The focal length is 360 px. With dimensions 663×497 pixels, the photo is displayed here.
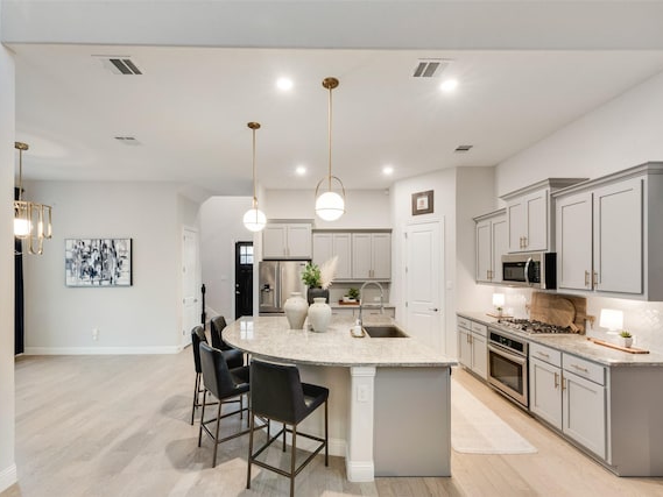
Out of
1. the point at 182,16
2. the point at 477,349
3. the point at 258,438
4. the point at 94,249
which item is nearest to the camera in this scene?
the point at 182,16

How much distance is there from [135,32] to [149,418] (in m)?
3.34

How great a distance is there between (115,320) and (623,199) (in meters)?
6.76

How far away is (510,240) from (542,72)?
194cm

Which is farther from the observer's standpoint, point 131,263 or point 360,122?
point 131,263

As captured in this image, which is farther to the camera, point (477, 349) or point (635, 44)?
point (477, 349)

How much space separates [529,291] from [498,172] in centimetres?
181

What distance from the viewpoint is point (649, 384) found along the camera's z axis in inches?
103

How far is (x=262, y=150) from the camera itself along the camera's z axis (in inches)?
178

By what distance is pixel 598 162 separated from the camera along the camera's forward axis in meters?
3.41

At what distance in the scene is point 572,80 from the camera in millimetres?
2888

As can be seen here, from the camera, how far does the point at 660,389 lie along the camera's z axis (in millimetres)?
2608

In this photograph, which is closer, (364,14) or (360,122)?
(364,14)

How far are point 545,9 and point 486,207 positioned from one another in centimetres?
317

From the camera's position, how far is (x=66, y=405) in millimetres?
3847

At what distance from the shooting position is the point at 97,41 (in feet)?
7.66

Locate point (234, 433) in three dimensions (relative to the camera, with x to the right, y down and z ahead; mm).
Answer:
(-862, 1645, 3218)

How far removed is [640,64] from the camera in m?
2.67

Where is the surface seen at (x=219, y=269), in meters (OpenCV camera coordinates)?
(-2.84, 0.53, 9.17)

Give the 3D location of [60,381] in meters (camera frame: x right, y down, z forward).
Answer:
(-3.50, 1.71, 4.61)

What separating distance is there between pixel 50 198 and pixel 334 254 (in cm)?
481

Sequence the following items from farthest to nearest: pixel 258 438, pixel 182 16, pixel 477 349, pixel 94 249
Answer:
pixel 94 249 > pixel 477 349 > pixel 258 438 > pixel 182 16

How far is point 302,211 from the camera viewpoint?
22.0 feet
